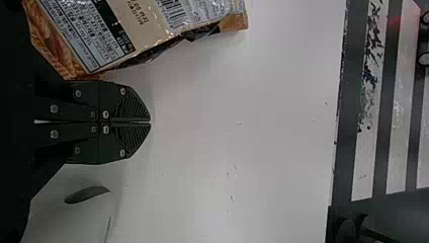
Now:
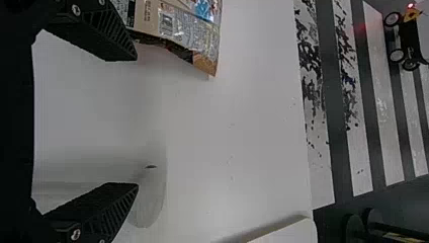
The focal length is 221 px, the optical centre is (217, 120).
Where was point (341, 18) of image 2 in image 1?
[376, 7]
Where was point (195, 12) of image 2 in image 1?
out of view
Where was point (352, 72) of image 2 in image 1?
[376, 70]
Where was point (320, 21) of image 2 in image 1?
[353, 8]
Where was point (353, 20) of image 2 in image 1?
[389, 12]
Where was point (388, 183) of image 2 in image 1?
[388, 192]
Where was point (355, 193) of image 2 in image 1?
[353, 198]
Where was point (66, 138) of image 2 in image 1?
out of view
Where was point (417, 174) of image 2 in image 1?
[418, 186]
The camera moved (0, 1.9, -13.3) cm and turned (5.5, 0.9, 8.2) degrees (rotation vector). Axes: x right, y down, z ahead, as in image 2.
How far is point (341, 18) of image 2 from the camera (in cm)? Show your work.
In image 1: (376, 7)
Lens distortion: small
Without the rotation = (376, 7) rotated by (-5.5, -0.9, -8.2) degrees = (348, 14)
Disparity in x = 348 - 341 = 7 px, too small to triangulate
Estimated depth ~ 232.5 cm
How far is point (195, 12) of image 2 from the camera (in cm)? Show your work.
In image 1: out of view, so can't triangulate
Estimated depth ~ 33.4 cm
